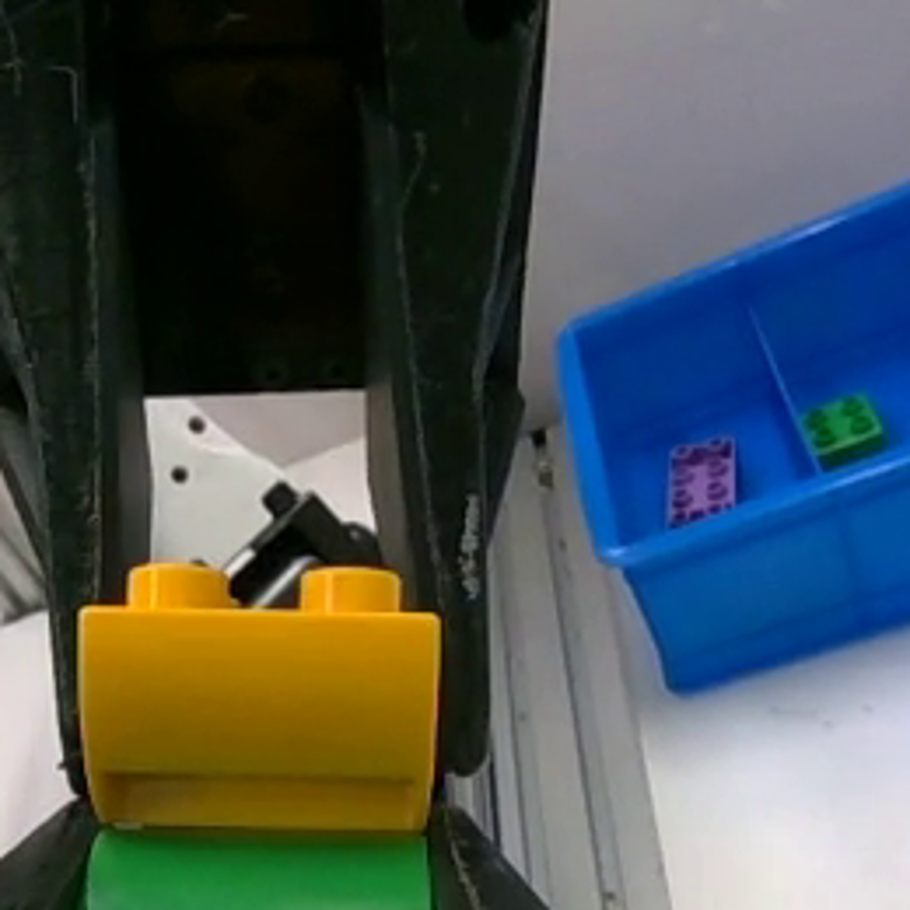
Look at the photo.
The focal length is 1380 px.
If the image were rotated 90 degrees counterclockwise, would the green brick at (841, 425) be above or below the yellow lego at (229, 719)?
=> Above
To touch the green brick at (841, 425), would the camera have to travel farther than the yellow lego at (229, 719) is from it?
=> Yes
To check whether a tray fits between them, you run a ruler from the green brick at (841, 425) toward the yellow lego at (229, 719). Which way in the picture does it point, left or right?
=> Left
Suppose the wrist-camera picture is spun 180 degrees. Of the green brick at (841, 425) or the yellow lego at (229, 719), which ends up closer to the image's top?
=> The yellow lego
